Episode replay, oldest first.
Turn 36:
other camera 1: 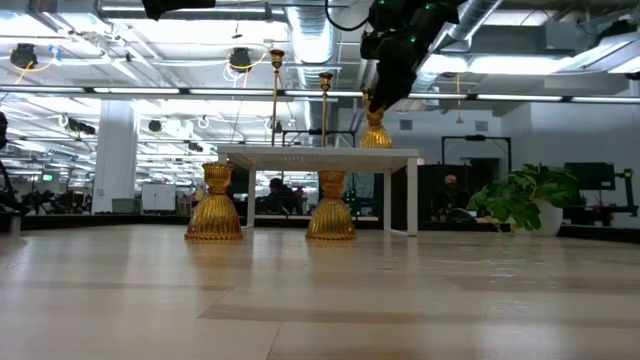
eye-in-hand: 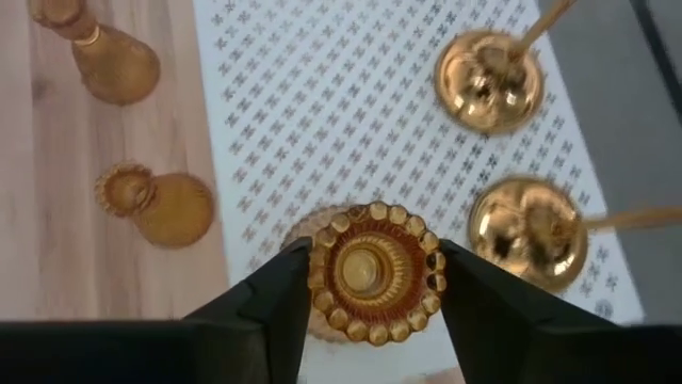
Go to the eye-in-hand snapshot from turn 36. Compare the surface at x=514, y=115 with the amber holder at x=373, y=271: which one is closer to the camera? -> The amber holder at x=373, y=271, it seems.
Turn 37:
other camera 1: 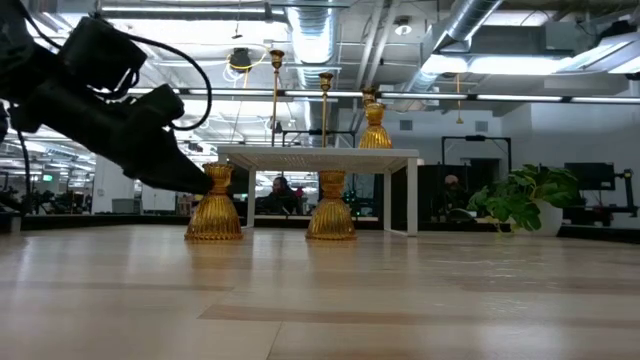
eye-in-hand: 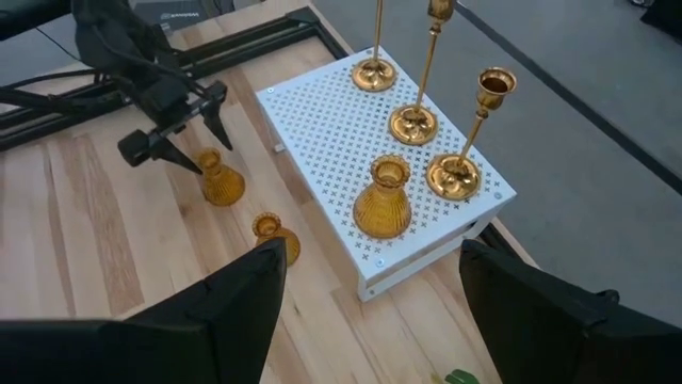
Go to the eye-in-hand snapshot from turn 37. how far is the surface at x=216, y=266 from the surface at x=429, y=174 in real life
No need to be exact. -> Best guess: 34 centimetres.
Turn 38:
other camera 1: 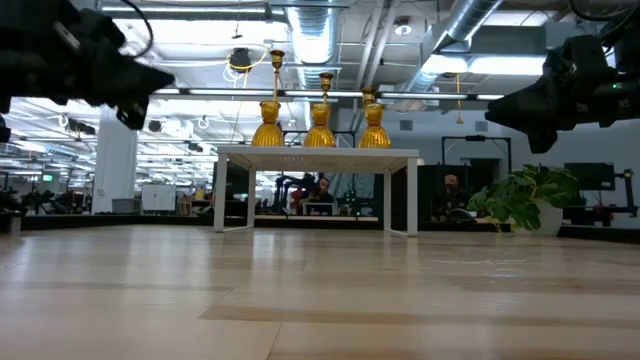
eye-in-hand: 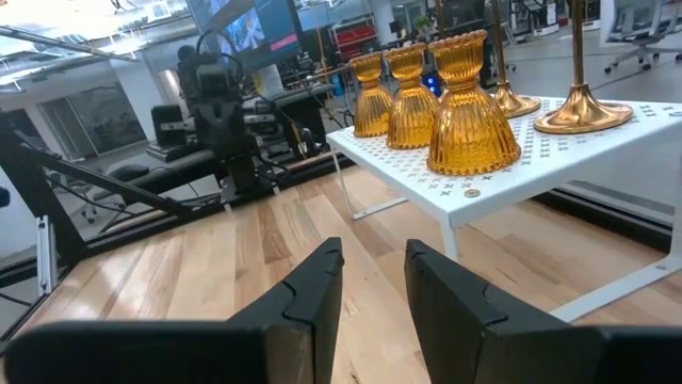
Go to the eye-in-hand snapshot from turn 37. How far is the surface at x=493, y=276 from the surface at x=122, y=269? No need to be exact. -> 58 centimetres or so.
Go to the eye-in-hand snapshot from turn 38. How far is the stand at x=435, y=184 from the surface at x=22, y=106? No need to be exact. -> Best guess: 483 centimetres.
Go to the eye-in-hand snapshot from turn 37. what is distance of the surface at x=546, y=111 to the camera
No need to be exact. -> Depth: 179 centimetres.
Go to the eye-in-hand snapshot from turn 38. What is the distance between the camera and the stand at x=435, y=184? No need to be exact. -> 24 centimetres or so.
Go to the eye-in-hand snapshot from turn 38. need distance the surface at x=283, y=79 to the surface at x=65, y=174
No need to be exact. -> About 80 centimetres apart.
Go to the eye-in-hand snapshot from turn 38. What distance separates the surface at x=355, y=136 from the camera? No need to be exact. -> Estimated at 44 centimetres.
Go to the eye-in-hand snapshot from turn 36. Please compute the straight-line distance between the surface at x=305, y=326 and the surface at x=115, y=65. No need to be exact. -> 32 centimetres
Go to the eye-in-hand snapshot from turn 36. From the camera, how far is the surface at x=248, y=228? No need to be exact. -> 18 centimetres, roughly.
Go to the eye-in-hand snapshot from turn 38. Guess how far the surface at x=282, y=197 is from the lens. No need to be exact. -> Depth: 71 centimetres.
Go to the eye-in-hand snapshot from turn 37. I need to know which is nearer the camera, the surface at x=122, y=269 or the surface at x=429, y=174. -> It looks like the surface at x=429, y=174 is nearer.
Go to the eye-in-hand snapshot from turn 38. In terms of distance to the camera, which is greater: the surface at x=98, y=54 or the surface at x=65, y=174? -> It would be the surface at x=98, y=54.
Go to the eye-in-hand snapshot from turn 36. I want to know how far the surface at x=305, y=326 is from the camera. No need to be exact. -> The camera is 9 centimetres from the surface at x=305, y=326.
